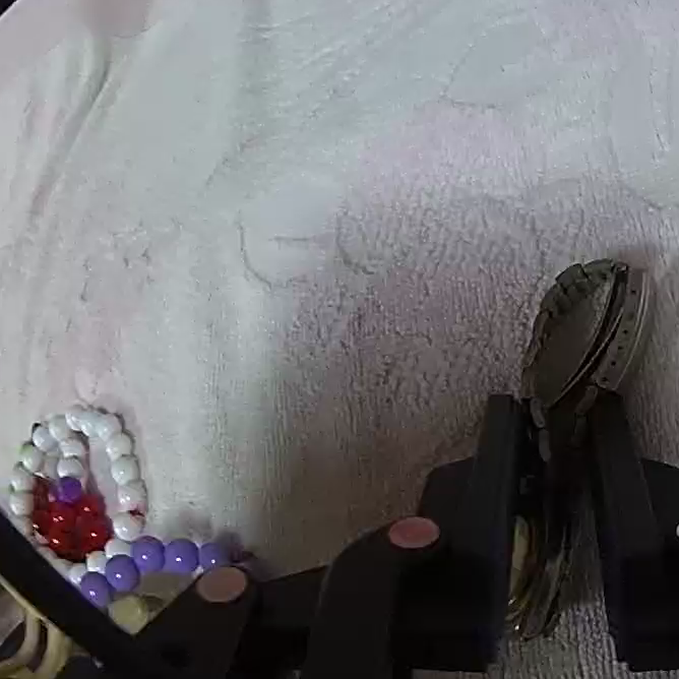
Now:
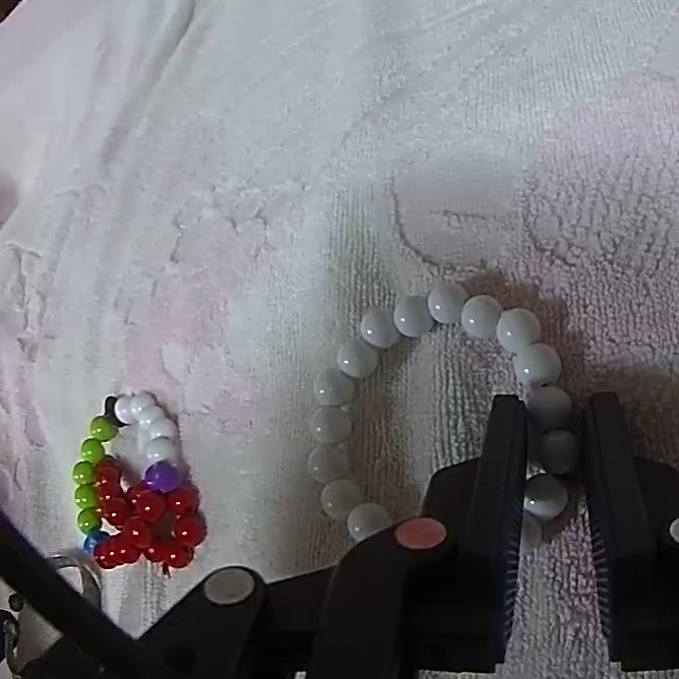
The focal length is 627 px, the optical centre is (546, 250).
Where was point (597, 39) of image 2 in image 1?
[408, 75]
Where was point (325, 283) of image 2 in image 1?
[190, 307]
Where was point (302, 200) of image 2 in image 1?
[176, 238]
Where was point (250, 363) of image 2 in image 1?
[137, 380]
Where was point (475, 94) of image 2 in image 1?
[309, 134]
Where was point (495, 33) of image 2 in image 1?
[331, 77]
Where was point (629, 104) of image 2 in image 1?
[425, 131]
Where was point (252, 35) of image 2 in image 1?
[151, 91]
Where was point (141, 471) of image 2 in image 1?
[61, 483]
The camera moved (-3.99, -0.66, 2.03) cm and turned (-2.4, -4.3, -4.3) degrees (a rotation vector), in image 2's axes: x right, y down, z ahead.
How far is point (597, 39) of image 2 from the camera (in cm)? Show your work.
Match in image 1: (408, 75)
Lens distortion: too large to triangulate
Depth by eye ≈ 17.3 cm
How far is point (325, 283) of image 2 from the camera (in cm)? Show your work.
Match in image 1: (190, 307)
Lens distortion: too large to triangulate
Depth by eye ≈ 16.4 cm
